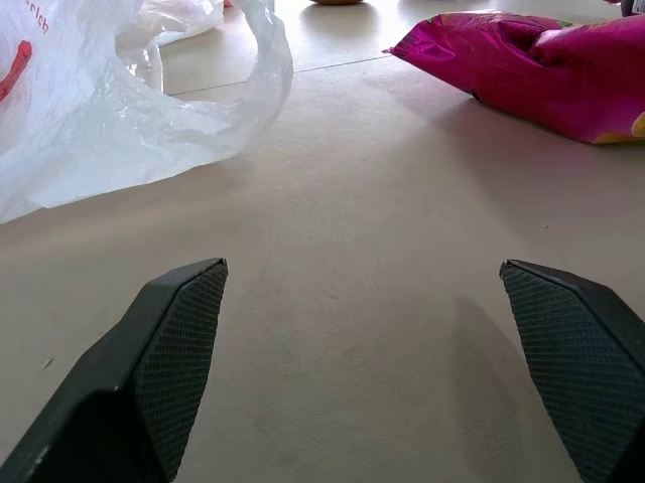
nearest pick (pixel x=188, y=391, pixel x=50, y=307): pixel x=188, y=391
distance from pixel x=50, y=307 to pixel x=603, y=124 (m): 0.22
pixel x=391, y=194 observed depth (m): 0.16
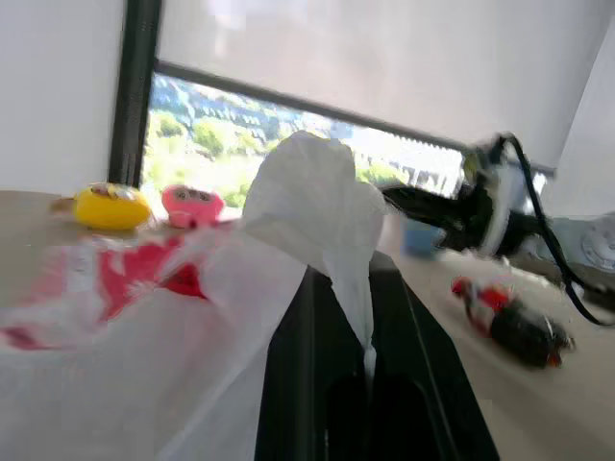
nearest pick (pixel x=137, y=76, pixel x=250, y=98): pixel x=137, y=76
distance from pixel x=137, y=76 to pixel x=183, y=13 (m): 0.17
pixel x=180, y=58 observed depth (m): 0.84
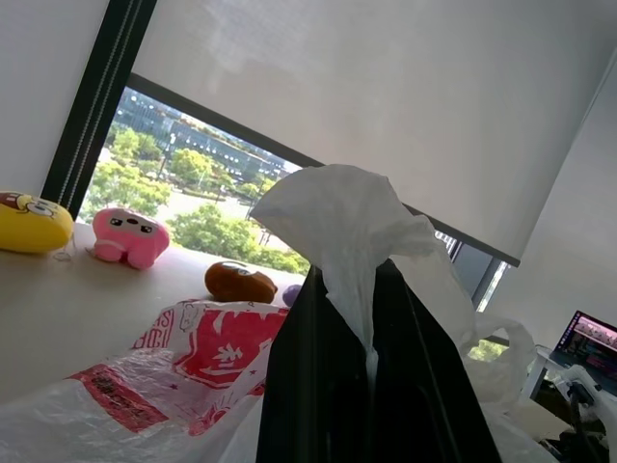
nearest pick (pixel x=300, y=14, pixel x=400, y=114): pixel x=300, y=14
distance from pixel x=400, y=114 to pixel x=303, y=131 (m): 0.28
pixel x=376, y=274 observed depth (m): 0.08
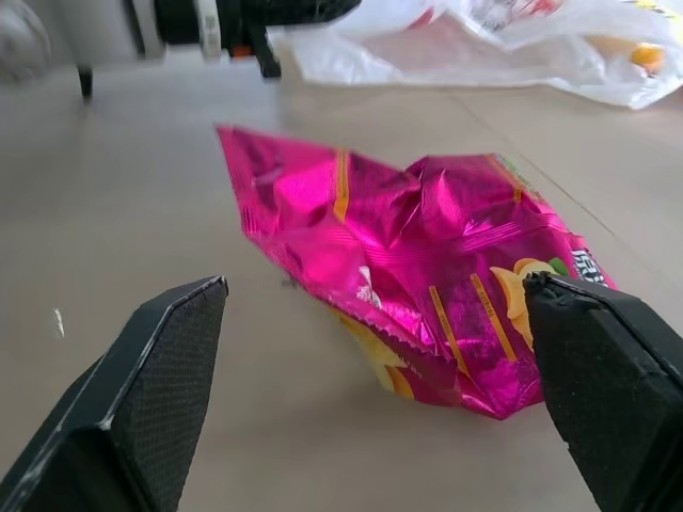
distance from pixel x=170, y=437 to pixel x=541, y=38 (m): 0.45
pixel x=568, y=325 observed depth (m): 0.08
